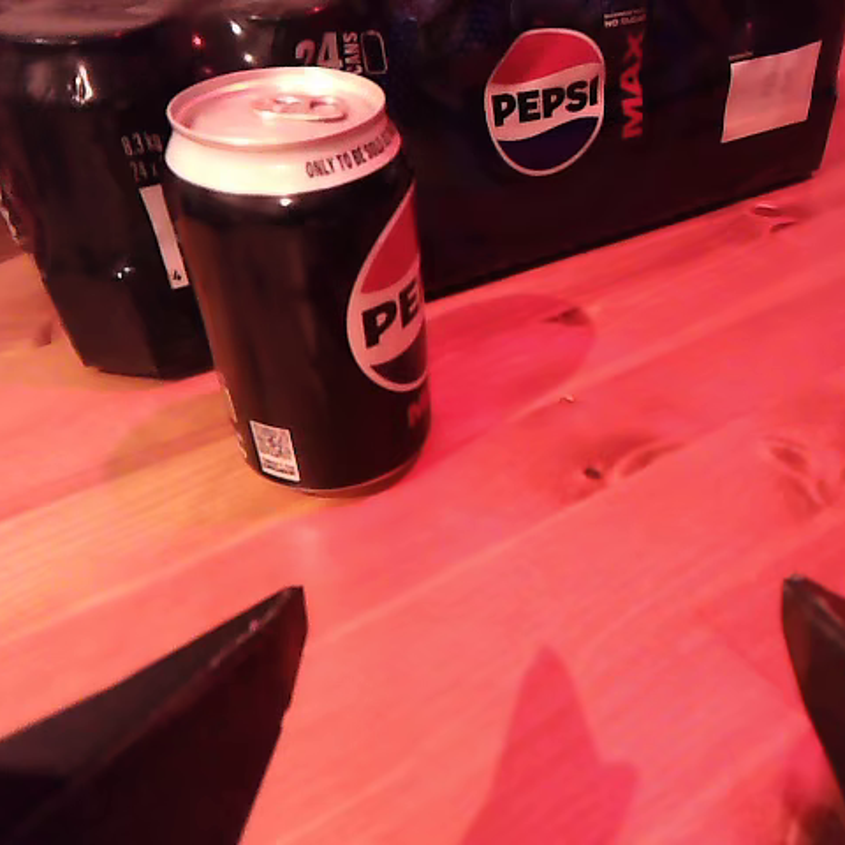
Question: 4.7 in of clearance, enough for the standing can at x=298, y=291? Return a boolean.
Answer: true

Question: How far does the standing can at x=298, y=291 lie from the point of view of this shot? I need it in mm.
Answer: 203 mm

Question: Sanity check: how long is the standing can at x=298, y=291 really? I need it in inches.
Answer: 4.9 in

